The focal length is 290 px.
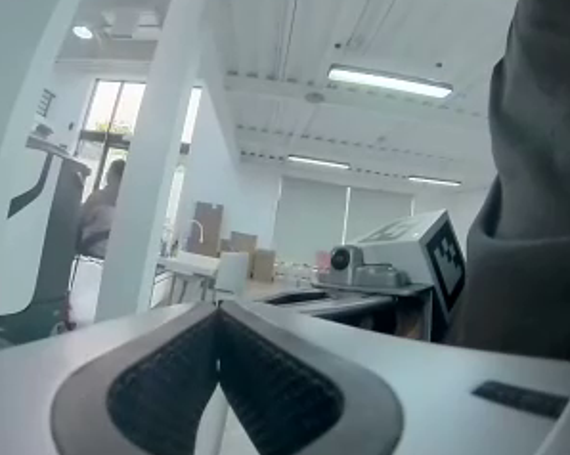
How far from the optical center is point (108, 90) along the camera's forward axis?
301.6 cm

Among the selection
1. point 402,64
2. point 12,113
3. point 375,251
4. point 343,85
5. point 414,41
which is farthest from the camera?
point 343,85

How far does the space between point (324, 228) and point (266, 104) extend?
1933mm

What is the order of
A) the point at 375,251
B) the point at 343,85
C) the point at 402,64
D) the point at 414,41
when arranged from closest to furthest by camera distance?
1. the point at 375,251
2. the point at 414,41
3. the point at 402,64
4. the point at 343,85

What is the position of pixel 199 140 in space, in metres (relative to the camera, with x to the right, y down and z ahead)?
(-1.184, -1.217, 3.823)

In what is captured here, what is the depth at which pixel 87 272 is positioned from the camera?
2110mm

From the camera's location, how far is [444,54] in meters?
2.380

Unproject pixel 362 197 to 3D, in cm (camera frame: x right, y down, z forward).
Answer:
(112.2, -40.2, 425.5)

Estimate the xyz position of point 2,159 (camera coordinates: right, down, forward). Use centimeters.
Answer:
(-80.4, -15.4, 56.7)

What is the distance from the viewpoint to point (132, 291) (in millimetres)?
1446

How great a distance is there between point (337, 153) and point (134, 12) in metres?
3.031

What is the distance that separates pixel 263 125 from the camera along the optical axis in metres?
3.703

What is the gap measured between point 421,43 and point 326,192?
233.0 cm

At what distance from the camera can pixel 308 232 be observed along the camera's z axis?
426.6cm

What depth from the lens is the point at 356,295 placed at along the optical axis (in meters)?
0.202

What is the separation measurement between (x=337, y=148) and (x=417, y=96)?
3.957 feet

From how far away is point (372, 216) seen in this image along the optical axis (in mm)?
4282

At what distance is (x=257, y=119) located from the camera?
3596 millimetres

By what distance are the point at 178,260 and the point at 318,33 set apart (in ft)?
7.823

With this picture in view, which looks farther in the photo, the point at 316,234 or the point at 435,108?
the point at 316,234

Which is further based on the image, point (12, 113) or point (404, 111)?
point (404, 111)

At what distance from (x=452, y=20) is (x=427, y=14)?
8.95 inches

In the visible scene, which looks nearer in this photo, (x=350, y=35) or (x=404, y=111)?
(x=350, y=35)
